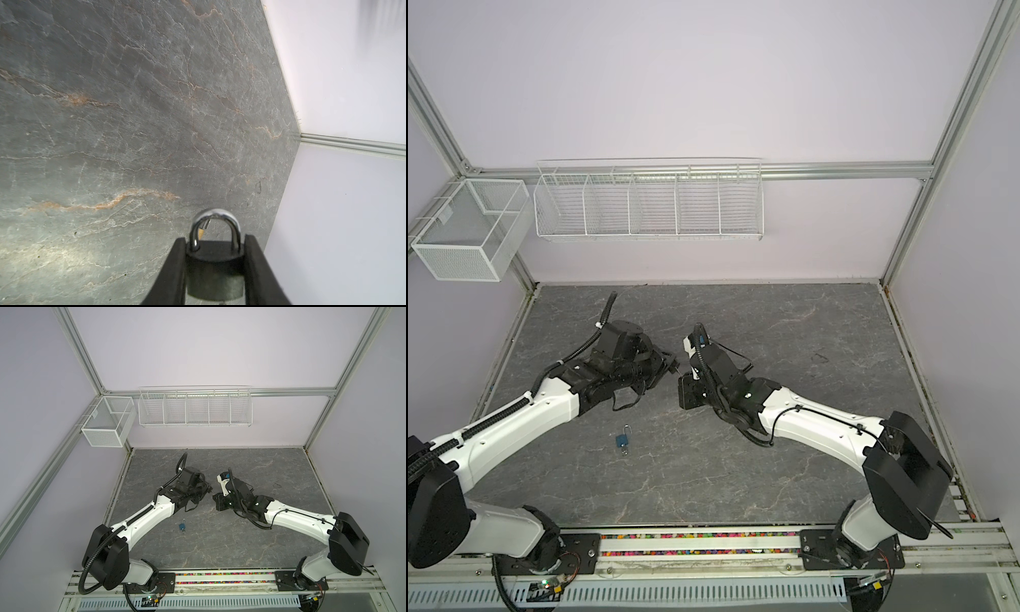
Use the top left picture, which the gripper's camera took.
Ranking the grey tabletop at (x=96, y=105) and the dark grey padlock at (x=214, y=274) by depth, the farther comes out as the grey tabletop.
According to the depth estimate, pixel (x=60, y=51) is 0.159 m from the camera.
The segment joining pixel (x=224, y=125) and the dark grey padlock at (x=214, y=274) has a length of 0.281 m.
